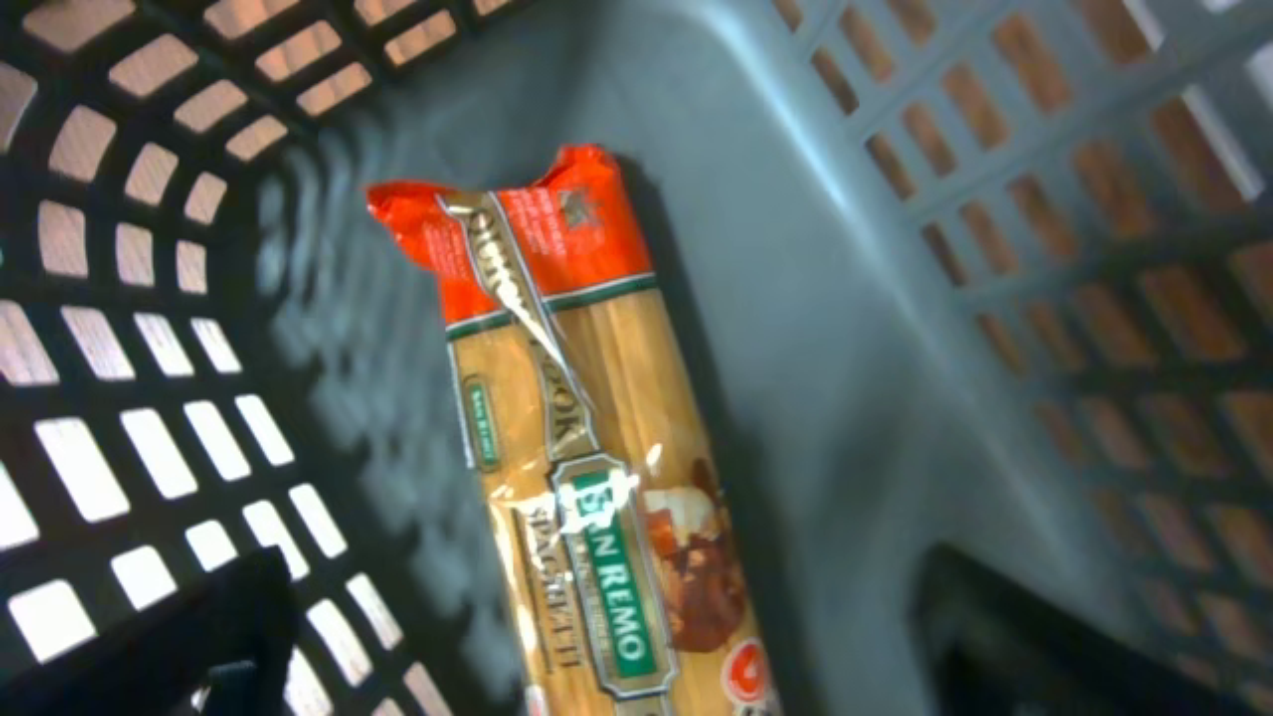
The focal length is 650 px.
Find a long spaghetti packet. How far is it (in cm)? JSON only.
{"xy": [585, 438], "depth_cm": 19.5}
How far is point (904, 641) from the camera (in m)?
0.235
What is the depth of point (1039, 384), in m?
0.216
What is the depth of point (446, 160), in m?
0.240
